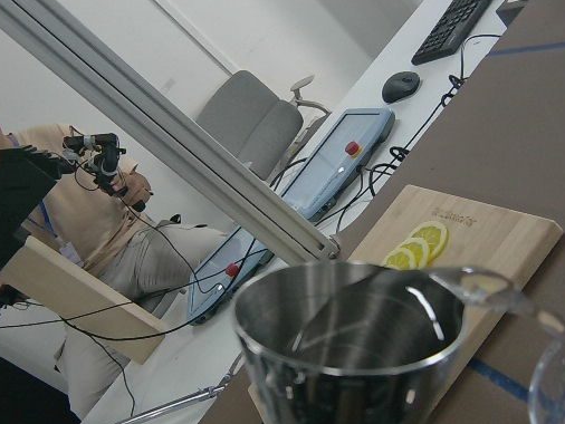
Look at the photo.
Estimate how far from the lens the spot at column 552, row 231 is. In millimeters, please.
447 millimeters

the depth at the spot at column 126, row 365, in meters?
1.502 meters

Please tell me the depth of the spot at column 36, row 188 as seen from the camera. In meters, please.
1.157 meters

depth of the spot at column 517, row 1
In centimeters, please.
88.3 centimeters

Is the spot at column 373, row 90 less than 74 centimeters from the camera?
no

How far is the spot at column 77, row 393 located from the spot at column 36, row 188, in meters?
0.623 meters

